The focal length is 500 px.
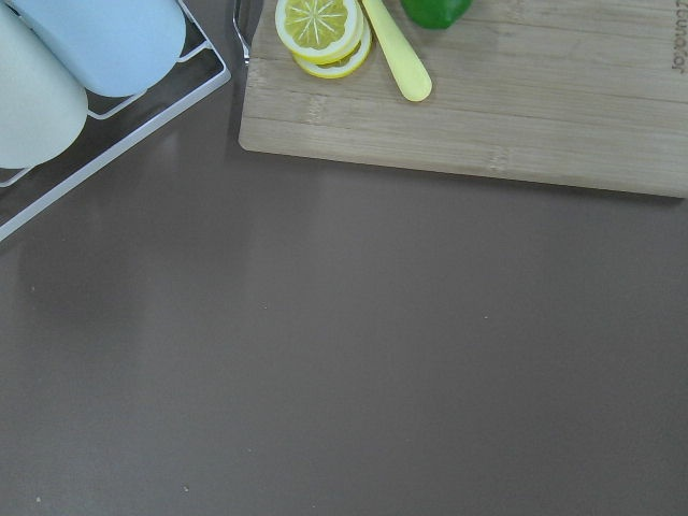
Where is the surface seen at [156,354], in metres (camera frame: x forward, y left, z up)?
(0.371, 0.140, -0.069)

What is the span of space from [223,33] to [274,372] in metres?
0.262

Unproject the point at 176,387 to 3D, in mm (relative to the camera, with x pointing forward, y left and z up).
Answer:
(369, 124, -93)

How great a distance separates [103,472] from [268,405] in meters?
0.131

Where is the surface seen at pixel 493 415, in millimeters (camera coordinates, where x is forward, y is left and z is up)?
(359, -107, -111)

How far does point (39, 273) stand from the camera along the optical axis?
0.379 m

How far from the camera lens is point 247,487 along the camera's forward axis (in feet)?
1.189

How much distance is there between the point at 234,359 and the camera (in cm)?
36.9

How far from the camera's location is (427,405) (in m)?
0.361

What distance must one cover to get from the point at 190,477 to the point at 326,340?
0.461 feet

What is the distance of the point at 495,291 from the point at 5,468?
38.5cm

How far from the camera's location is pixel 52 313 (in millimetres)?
376

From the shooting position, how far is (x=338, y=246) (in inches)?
14.61

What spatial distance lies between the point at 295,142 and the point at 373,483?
0.830 feet

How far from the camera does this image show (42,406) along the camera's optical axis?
372mm

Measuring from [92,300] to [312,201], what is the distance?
18.1 cm

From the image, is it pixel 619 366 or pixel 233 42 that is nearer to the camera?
pixel 619 366

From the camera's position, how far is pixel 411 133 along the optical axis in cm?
36.2

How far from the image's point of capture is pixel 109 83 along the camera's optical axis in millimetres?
287
